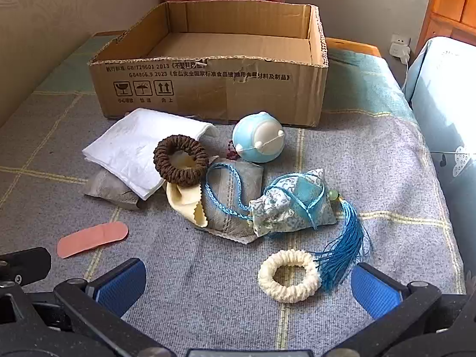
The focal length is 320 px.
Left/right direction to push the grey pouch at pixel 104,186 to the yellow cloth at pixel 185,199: right.
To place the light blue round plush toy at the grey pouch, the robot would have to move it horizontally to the left in the image.
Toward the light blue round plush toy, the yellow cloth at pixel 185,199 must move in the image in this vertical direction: up.
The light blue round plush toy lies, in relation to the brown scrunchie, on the right side of it in the image.
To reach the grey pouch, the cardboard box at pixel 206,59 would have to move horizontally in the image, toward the left.
